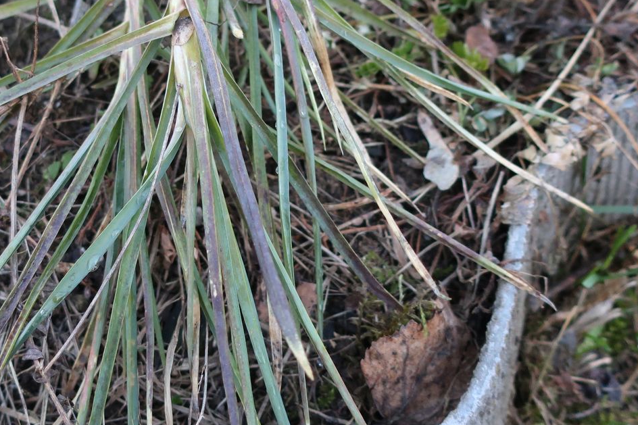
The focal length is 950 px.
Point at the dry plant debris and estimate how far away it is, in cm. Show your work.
Pixel: (419, 369)
Endpoints: (382, 414), (459, 319)
Size in pixels = sqrt((459 - 382)**2 + (414 - 319)**2) = 122 px
Actual size ~ 4.5 cm
Depth = focal length * actual size / size in pixels = 950 * 4.5 / 122 = 35.0 cm
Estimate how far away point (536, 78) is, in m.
0.41
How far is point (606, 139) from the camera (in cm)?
39.1
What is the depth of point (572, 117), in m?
0.40
